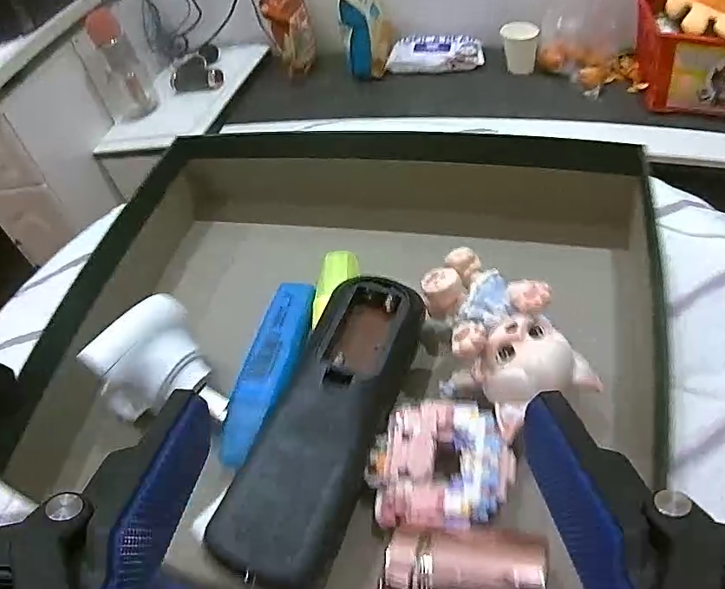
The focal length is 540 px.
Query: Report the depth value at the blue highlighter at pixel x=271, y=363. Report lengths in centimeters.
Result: The depth of the blue highlighter at pixel x=271, y=363 is 24.6 cm.
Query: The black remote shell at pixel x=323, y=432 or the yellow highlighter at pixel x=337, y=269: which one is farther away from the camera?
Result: For the black remote shell at pixel x=323, y=432 versus the yellow highlighter at pixel x=337, y=269, the deeper object is the yellow highlighter.
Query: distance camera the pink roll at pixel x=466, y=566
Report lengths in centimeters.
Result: From the lens, the pink roll at pixel x=466, y=566 is about 14.9 cm away.
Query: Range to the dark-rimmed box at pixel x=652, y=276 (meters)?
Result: The distance from the camera to the dark-rimmed box at pixel x=652, y=276 is 0.199 m.
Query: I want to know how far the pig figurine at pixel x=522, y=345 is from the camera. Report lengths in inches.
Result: The camera sees the pig figurine at pixel x=522, y=345 at a depth of 7.8 in.
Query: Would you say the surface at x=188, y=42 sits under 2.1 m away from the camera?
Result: yes
